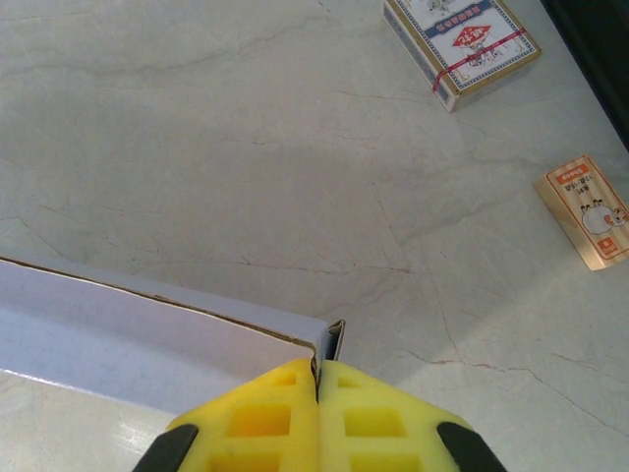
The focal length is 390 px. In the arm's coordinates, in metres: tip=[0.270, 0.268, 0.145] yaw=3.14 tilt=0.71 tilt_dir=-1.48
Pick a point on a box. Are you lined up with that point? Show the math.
Box: at (582, 199)
Where the gripper would land if lowered vertically: (335, 354)
Error right in the picture ≈ 0.139 m
Error up in the picture ≈ 0.082 m
Picture right, in the arm's axes = (cos(yaw), sin(yaw)) = (cos(3.14), sin(3.14)) = (-1.000, 0.002)
Picture up, in the arm's axes = (-sin(yaw), cos(yaw)) = (-0.002, -1.000)
Move = error right × picture right + error up × picture up = 0.139 × (-1.000, 0.002) + 0.082 × (-0.002, -1.000) = (-0.139, -0.082) m
New position = tip + move = (0.270, 0.268) + (-0.139, -0.082) = (0.131, 0.186) m
Distance to move = √((-0.139)² + (-0.082)²) = 0.161 m
Lined up (within 0.02 m)? 0.161 ≥ 0.02, so no
